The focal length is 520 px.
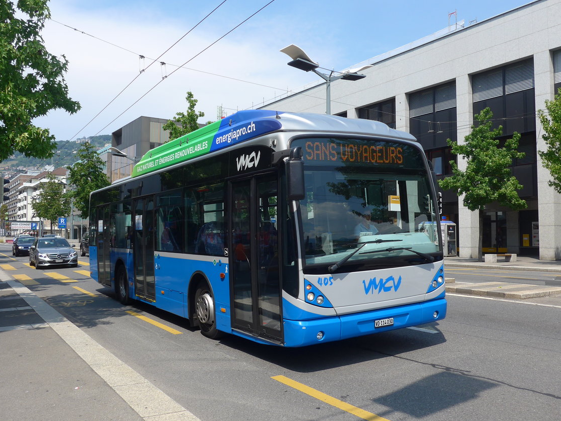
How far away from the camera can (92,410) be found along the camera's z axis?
4898 mm

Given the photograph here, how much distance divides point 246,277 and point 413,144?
9.39ft

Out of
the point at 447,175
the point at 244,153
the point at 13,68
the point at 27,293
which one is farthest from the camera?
the point at 447,175

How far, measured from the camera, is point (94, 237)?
14258 mm

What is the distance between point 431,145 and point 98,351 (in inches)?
1185

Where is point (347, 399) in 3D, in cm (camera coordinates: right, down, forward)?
(65, 182, 505)

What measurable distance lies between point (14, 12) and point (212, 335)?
7.71m

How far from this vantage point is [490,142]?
27.5 meters

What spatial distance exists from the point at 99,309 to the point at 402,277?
7515 mm

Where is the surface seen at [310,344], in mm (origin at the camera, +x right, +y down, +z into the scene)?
(333, 1497, 5873)

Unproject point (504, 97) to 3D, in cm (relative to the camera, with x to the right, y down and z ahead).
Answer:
(1279, -644, 3014)

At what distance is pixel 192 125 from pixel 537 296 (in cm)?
2206

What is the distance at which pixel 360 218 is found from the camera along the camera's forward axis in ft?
20.5

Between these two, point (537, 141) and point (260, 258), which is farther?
point (537, 141)

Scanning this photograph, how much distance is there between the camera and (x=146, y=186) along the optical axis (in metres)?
10.4

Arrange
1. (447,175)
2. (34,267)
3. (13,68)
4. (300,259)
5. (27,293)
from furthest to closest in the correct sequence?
(447,175)
(34,267)
(27,293)
(13,68)
(300,259)

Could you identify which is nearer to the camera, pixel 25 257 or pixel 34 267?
pixel 34 267

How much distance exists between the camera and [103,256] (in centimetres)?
1335

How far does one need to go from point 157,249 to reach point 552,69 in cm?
2583

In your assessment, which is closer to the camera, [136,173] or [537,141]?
[136,173]

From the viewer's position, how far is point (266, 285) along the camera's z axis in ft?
21.0

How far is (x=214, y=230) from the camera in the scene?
763 cm

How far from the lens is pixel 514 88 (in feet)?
97.5
